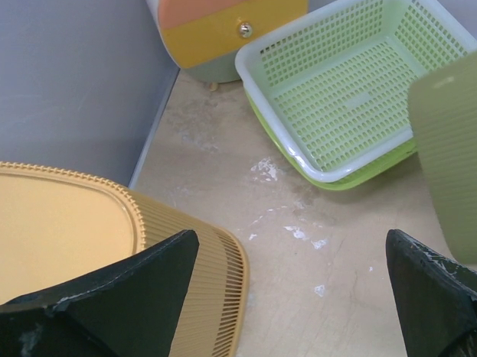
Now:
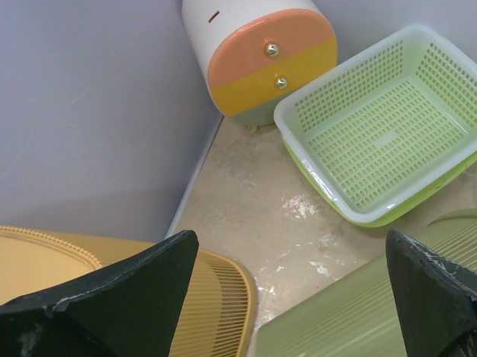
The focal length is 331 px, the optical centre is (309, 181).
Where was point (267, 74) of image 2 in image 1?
[229, 17]
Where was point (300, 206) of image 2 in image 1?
[270, 168]
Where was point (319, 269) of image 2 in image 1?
[296, 233]
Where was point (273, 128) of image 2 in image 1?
[236, 86]
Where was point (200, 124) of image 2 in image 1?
[152, 83]
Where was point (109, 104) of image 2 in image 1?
[31, 43]
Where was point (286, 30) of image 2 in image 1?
out of view
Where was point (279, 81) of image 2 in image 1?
[242, 27]
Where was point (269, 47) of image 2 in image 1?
out of view
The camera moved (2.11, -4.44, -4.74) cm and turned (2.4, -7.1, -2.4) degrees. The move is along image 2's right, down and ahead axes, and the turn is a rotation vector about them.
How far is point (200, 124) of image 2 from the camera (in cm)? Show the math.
Same point in image 1: (152, 83)
Lens distortion: small
With the camera's turn undone = (152, 83) rotated by (-2.4, 7.1, 2.4) degrees = (205, 97)
Disparity in y = 97 - 124 = -27 px
Pixels from centre = 97 - 181 = -84 px
Depth = (focal length * move down - pixels from centre * move ahead) / disparity = (331 * (-4.44) - (-84) * (-4.74)) / (-27) = (-1469.64 - 398.16) / (-27) = -1867.8 / (-27) = 69.2 cm
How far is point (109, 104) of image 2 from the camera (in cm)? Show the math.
Same point in image 1: (31, 43)
Lens distortion: small
With the camera's turn undone = (31, 43) rotated by (-2.4, 7.1, 2.4) degrees = (103, 61)
Disparity in y = 61 - 104 = -43 px
Pixels from centre = 61 - 181 = -120 px
Depth = (focal length * move down - pixels from centre * move ahead) / disparity = (331 * (-4.44) - (-120) * (-4.74)) / (-43) = (-1469.64 - 568.8) / (-43) = -2038.44 / (-43) = 47.4 cm
